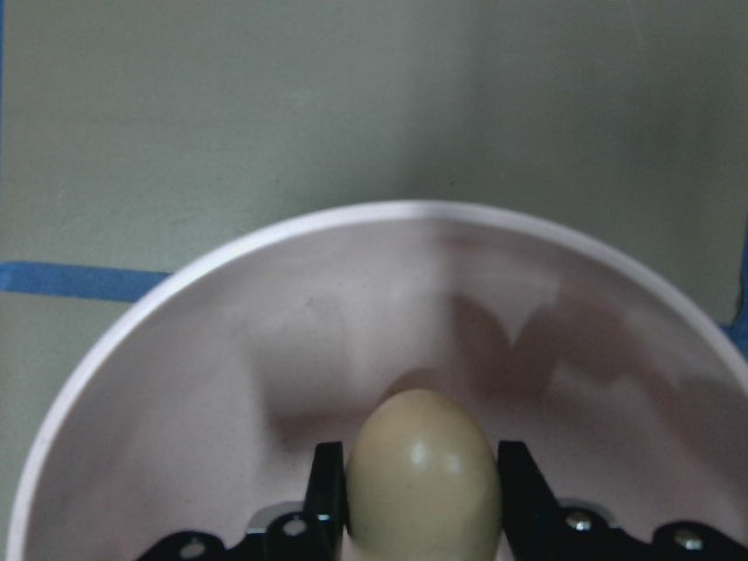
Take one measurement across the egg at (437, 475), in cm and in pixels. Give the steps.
True size ≈ 3.9 cm
Edge pixels: (346, 475), (497, 475)
Size in pixels = 497 - 346 = 151 px
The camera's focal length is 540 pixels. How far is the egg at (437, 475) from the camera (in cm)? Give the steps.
Distance = focal length * true size / size in pixels = 540 * 3.9 / 151 = 13.9 cm
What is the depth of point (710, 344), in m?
0.095
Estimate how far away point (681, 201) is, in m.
0.163
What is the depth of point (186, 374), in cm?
12.9
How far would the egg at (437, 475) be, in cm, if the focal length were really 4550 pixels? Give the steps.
Distance = focal length * true size / size in pixels = 4550 * 3.9 / 151 = 117.5 cm
